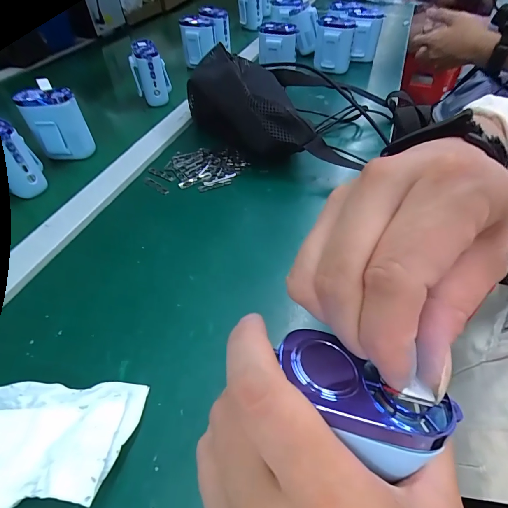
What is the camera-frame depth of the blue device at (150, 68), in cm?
53.8
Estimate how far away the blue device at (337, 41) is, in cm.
60.6
